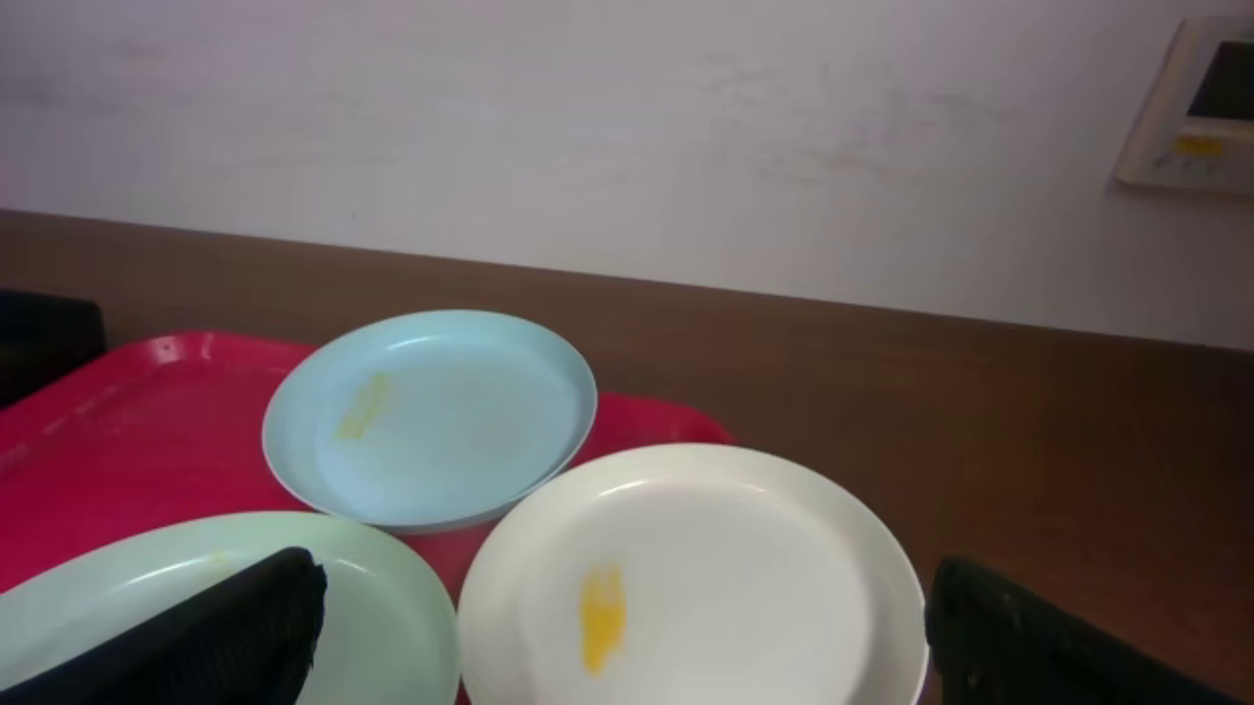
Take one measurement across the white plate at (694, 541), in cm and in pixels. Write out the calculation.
Real size: about 18.5 cm
Edges: (469, 574), (914, 574)
Apparent size = 914 - 469 = 445 px
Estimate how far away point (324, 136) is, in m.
0.60
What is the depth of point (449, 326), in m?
0.44
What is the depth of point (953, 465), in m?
0.40
